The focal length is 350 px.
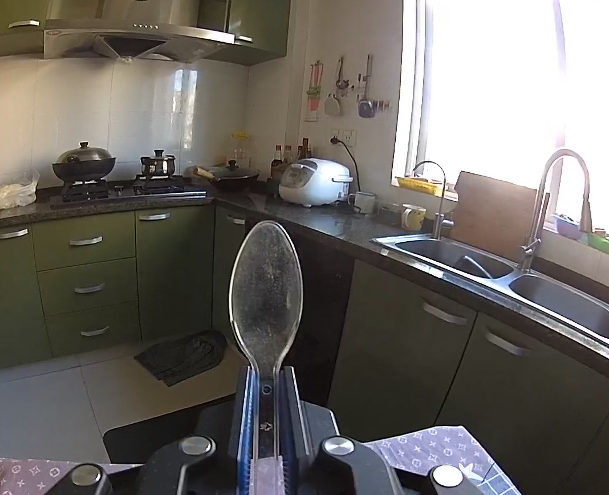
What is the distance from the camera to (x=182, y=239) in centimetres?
156.7

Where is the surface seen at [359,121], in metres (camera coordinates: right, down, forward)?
(0.275, -0.616, 1.621)

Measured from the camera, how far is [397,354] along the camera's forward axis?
90.4 cm

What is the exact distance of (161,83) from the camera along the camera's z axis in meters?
1.771

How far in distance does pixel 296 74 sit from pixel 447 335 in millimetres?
1648

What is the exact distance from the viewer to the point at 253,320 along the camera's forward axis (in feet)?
0.437

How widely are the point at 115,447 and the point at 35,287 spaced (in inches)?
29.54

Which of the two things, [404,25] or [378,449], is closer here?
[378,449]

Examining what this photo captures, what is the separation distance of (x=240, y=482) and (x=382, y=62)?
1732mm

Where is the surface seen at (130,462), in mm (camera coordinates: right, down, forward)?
(-594, 740, 941)

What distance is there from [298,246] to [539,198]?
32.64 inches

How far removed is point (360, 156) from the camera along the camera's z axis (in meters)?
1.643

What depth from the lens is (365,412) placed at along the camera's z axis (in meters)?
1.018

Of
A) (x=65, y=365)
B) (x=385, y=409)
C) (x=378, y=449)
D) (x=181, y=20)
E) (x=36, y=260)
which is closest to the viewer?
(x=378, y=449)

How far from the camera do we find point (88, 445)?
957 mm

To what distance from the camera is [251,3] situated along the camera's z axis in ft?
5.232

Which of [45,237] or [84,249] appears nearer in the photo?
[45,237]
